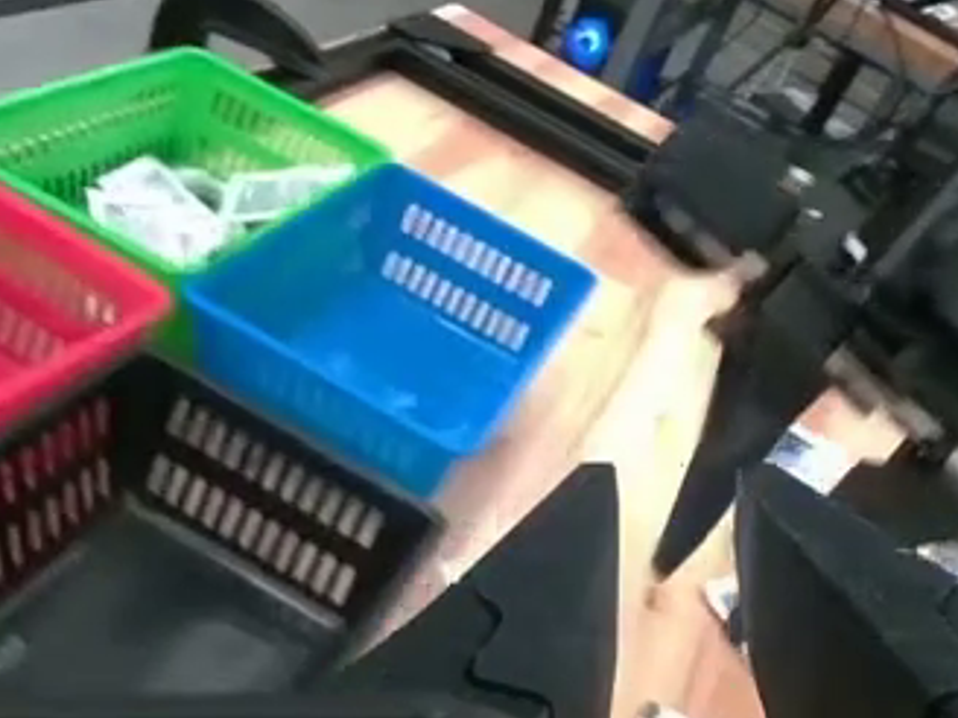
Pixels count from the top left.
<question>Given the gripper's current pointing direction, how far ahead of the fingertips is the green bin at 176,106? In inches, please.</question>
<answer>14.0 in</answer>
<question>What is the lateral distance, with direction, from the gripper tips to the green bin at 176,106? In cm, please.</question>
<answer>20.8 cm to the left</answer>
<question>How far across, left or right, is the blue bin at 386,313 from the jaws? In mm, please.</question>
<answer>108 mm to the left</answer>
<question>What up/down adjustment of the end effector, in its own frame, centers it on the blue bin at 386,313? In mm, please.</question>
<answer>79 mm down</answer>
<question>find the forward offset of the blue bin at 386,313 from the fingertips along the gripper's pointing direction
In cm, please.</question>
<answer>32.0 cm</answer>
